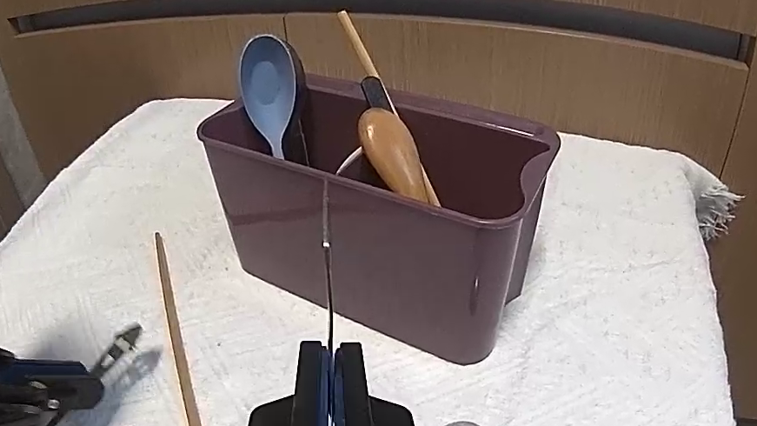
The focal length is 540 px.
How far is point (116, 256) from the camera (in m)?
0.38
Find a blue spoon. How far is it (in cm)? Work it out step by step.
Pixel: (269, 69)
Edges: (241, 96), (301, 96)
Apparent span = 301 − 241 = 60 px
True span ≈ 3.7 cm
Distance = focal length × true span / apparent span = 540 × 3.7 / 60 = 33.3 cm
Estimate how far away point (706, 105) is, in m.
0.38
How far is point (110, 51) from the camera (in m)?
0.60
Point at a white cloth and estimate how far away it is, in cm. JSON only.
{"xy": [602, 395], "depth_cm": 24.9}
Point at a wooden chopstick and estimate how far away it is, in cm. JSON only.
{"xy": [163, 273], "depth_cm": 36.1}
